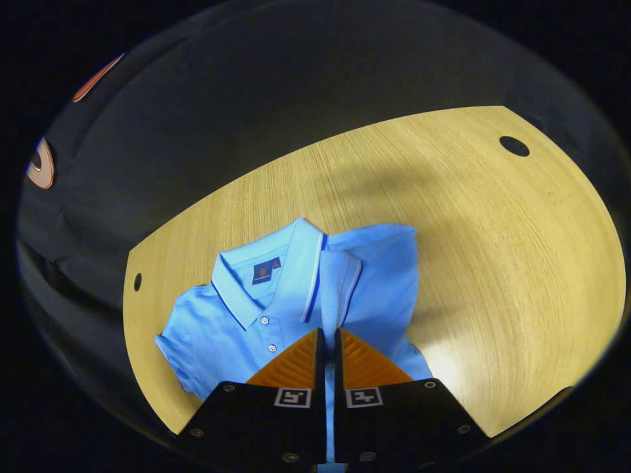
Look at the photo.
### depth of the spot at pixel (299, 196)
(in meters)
0.273 m

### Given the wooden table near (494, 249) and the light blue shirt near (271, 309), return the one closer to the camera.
The wooden table

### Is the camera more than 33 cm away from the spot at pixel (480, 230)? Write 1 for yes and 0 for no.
0

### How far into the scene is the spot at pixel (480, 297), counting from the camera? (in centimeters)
13.8 cm

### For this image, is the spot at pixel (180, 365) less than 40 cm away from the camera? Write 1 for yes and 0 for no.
1

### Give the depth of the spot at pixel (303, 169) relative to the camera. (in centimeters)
29.4 cm

